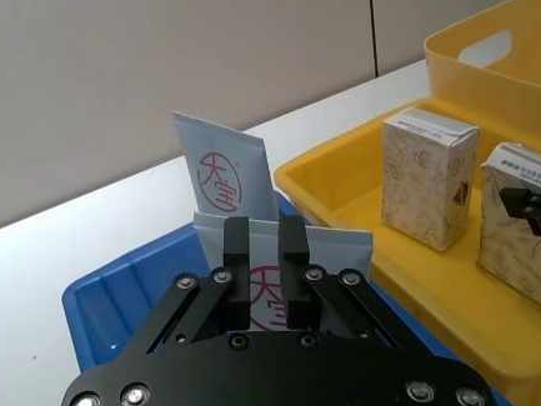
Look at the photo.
Q: Looking at this photo, is the spot at pixel [386, 0] or the spot at pixel [108, 50] farther from where the picture was taken?
A: spot at pixel [386, 0]
Q: The spot at pixel [94, 195] closer than the spot at pixel [507, 359]? (yes/no)
A: No
Q: Let me know how far beyond the spot at pixel [437, 244] the spot at pixel [385, 104] sits along the viewing direction. I need it in mm.
A: 238
